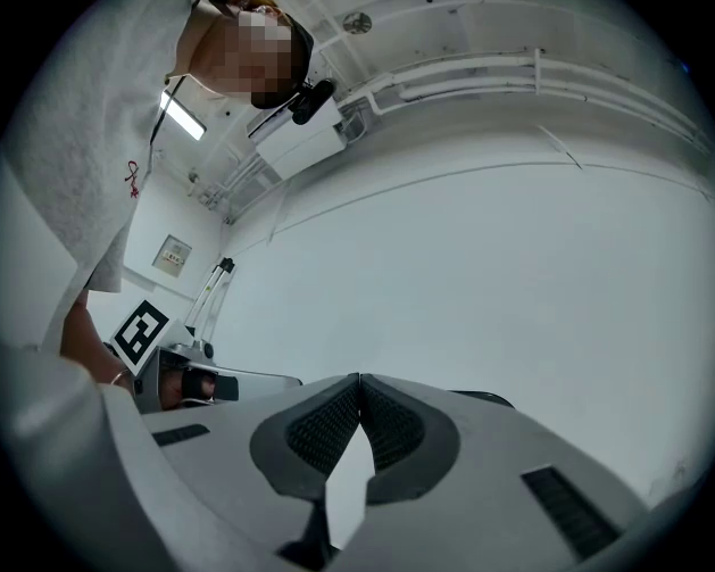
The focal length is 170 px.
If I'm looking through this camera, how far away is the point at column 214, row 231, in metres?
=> 2.317 m from the camera.
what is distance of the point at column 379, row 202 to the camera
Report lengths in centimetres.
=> Around 104.1 cm.
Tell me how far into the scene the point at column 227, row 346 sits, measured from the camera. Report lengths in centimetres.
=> About 112.8 cm from the camera.
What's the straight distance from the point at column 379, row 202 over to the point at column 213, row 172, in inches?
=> It comes to 103.1 in.
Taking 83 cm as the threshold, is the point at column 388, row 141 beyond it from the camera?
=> yes
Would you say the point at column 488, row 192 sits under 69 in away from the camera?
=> yes
